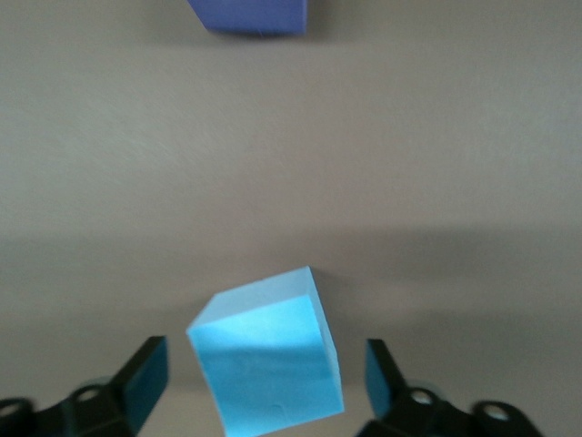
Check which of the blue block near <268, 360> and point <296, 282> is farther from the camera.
point <296, 282>

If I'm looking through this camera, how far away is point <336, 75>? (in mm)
208

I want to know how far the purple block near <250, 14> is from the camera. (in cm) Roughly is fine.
18

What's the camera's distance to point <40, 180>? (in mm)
218

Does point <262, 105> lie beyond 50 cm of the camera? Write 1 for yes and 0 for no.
0

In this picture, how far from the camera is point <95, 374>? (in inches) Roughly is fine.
9

